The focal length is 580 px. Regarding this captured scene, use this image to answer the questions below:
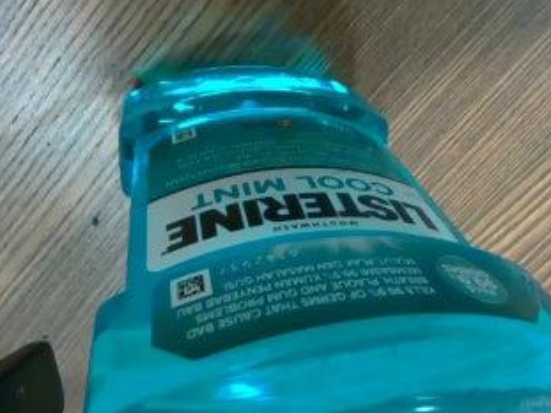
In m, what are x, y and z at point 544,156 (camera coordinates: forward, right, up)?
(0.219, 0.107, 0.020)

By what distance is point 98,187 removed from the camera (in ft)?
0.632

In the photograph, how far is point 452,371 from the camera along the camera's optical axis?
69 millimetres

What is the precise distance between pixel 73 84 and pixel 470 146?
13.9 cm

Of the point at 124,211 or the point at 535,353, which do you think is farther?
the point at 124,211

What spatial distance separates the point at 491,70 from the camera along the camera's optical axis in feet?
0.642

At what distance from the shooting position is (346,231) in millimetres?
91

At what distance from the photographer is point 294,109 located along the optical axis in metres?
0.143

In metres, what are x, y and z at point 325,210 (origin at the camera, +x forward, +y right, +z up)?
(0.097, 0.009, 0.000)

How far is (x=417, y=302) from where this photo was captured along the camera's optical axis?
0.076 meters

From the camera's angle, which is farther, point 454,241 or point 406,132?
point 406,132

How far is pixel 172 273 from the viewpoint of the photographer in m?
0.089

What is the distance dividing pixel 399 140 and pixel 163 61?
0.086 m

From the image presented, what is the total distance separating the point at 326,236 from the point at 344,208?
10mm

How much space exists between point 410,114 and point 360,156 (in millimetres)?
85

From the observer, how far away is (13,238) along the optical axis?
197 mm

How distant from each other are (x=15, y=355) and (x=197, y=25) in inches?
4.43

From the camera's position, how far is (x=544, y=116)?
20.9cm

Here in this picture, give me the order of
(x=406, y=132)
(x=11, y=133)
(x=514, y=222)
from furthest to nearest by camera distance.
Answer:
(x=514, y=222) → (x=406, y=132) → (x=11, y=133)

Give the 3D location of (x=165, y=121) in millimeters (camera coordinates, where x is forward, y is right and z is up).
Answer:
(144, -27, 21)

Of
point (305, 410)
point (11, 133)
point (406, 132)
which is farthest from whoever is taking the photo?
point (406, 132)
